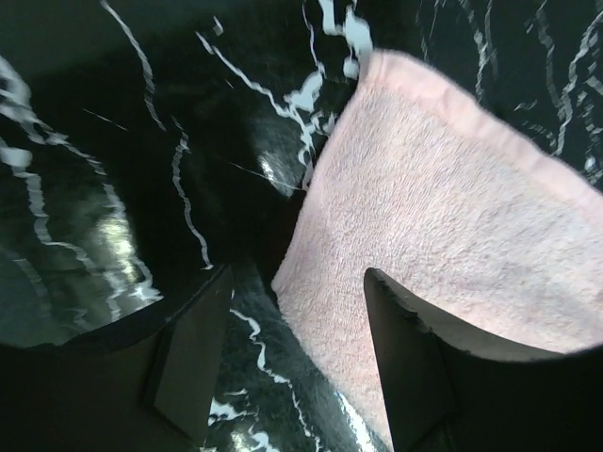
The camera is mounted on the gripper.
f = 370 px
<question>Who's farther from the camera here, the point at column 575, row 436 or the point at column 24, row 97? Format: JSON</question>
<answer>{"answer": "point at column 24, row 97"}</answer>
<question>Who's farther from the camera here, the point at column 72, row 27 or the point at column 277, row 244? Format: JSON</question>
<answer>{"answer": "point at column 277, row 244"}</answer>
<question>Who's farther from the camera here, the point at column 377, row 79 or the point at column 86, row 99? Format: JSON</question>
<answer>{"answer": "point at column 377, row 79"}</answer>
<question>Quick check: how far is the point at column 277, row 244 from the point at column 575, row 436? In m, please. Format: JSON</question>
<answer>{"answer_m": 0.139}</answer>
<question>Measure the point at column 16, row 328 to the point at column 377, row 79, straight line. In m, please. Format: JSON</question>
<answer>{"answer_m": 0.184}</answer>
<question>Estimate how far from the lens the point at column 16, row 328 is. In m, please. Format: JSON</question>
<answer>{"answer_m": 0.147}</answer>
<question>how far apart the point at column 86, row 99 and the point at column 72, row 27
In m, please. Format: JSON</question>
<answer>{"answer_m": 0.023}</answer>
